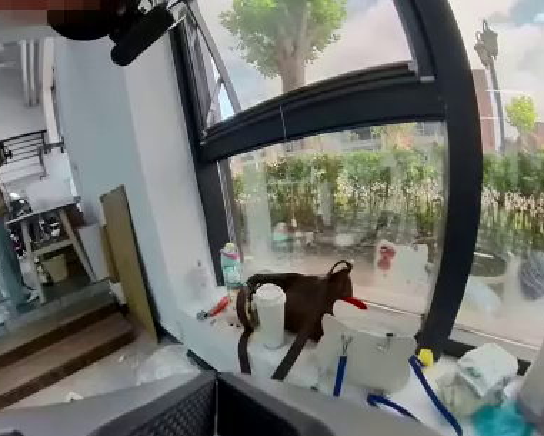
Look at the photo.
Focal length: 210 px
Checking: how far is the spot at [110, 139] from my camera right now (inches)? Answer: 35.6 inches
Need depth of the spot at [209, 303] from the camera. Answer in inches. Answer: 33.9 inches
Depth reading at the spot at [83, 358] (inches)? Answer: 31.6 inches
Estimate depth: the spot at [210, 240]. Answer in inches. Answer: 38.9 inches
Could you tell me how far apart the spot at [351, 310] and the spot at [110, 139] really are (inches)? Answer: 49.2 inches
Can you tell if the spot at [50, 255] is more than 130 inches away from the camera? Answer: no
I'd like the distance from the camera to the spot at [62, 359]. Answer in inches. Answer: 28.4 inches
